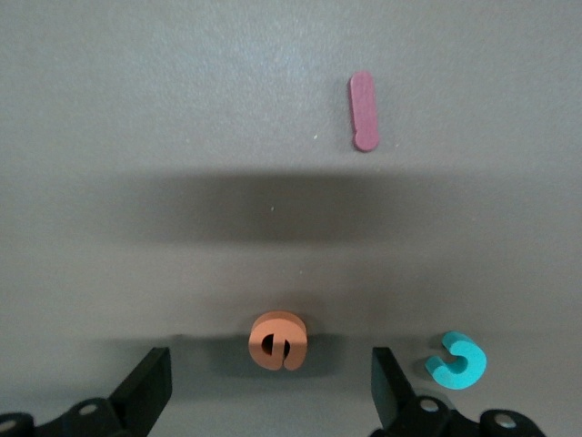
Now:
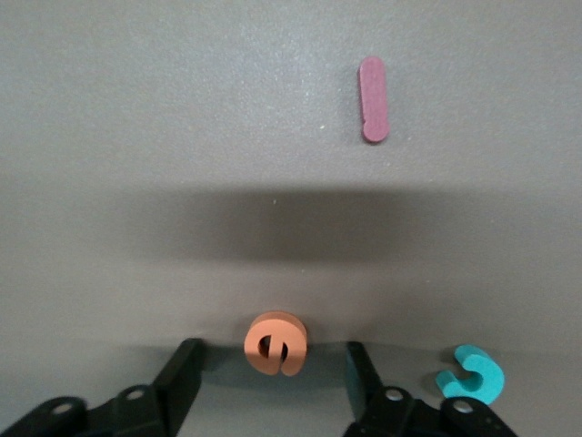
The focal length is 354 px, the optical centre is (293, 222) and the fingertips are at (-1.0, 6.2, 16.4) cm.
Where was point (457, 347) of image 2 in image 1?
[445, 334]
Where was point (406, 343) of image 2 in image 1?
[398, 332]
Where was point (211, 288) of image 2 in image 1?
[208, 275]
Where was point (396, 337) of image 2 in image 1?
[389, 326]
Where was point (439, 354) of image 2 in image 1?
[428, 341]
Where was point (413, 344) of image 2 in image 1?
[404, 333]
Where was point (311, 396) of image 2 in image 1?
[309, 382]
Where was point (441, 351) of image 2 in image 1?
[430, 338]
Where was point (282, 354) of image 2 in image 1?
[284, 350]
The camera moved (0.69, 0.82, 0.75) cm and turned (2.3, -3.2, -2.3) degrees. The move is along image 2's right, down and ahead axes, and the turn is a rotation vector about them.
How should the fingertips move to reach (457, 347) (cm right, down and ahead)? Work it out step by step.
Same point in image 1: (445, 334)
Lens distortion: small
Without the rotation = (445, 334) rotated by (-2.3, 3.2, 2.3) degrees = (466, 360)
Shift in y = 360 - 347 = 13 px
Pixels from centre = 360 - 222 = 138 px
Depth = (focal length · move down - pixels from centre · move ahead) / shift = (354 · 0.82 - 138 · 0.75) / 13 = (290.28 - 103.5) / 13 = 186.78 / 13 = 14.4 cm
Right of the camera = (x - centre x) · depth / focal length = (457 - 293) · 14.4 / 354 = 6.7 cm
Down from the camera = (y - centre y) · depth / focal length = (347 - 222) · 14.4 / 354 = 5.1 cm
Offset = (right, down, depth) - fingertips = (6.7, 5.1, 14.4) - (-1.0, 6.2, 16.4) = (7.7, -1.1, -2.0) cm
Is that point where the fingertips would close? no
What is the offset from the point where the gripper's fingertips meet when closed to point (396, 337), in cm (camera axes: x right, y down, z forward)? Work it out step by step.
Same point in image 1: (389, 326)
Lens distortion: small
Without the rotation = (389, 326) rotated by (-2.3, 3.2, 2.3) degrees = (407, 348)
Shift in x = 407 - 396 = 11 px
Pixels from centre = 407 - 293 = 114 px
Depth = (focal length · move right - pixels from centre · move ahead) / shift = (354 · 0.69 - 114 · 0.75) / 11 = (244.26 - 85.5) / 11 = 158.76 / 11 = 14.4 cm
Right of the camera = (x - centre x) · depth / focal length = (396 - 293) · 14.4 / 354 = 4.2 cm
Down from the camera = (y - centre y) · depth / focal length = (337 - 222) · 14.4 / 354 = 4.7 cm
Offset = (right, down, depth) - fingertips = (4.2, 4.7, 14.4) - (-1.0, 6.2, 16.4) = (5.2, -1.5, -2.0) cm
Is that point where the fingertips would close? no
